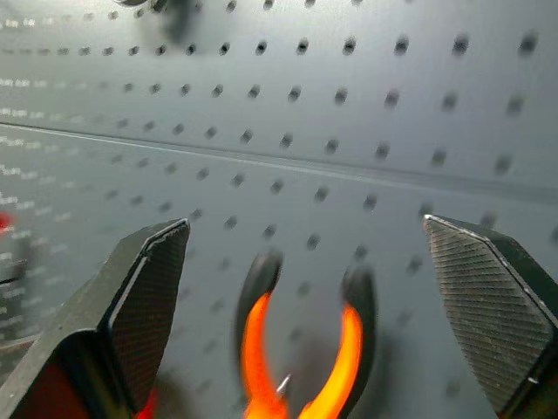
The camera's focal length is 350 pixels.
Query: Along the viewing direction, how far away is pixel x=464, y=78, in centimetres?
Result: 15.9
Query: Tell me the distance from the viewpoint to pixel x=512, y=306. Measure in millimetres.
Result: 67
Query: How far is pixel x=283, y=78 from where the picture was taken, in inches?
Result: 7.8
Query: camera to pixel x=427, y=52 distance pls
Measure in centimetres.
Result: 16.5
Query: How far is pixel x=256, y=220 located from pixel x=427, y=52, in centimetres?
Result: 12.4
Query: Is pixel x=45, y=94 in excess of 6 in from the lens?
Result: Yep.
